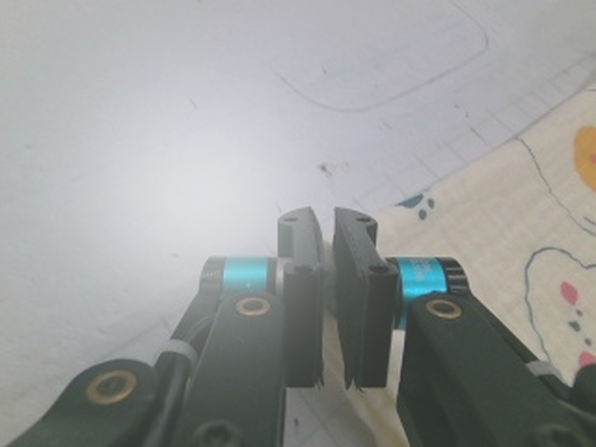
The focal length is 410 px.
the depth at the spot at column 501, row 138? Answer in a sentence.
The spot at column 501, row 138 has a depth from the camera of 19.3 cm.
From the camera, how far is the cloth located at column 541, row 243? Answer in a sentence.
The cloth located at column 541, row 243 lies at roughly 16.3 cm from the camera.
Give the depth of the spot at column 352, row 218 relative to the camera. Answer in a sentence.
The spot at column 352, row 218 appears at a camera distance of 10.0 cm.
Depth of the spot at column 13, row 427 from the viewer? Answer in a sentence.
Relative to the camera, the spot at column 13, row 427 sits at a depth of 9.2 cm.
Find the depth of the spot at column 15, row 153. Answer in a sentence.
The spot at column 15, row 153 lies at roughly 12.8 cm from the camera.
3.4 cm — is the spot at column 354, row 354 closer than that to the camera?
Nope.
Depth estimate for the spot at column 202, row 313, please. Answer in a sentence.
The spot at column 202, row 313 sits 7.7 cm from the camera.
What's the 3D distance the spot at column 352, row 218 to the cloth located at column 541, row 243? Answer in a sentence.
The Euclidean distance from the spot at column 352, row 218 to the cloth located at column 541, row 243 measures 10.4 cm.
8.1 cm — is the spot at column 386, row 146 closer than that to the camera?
Nope.
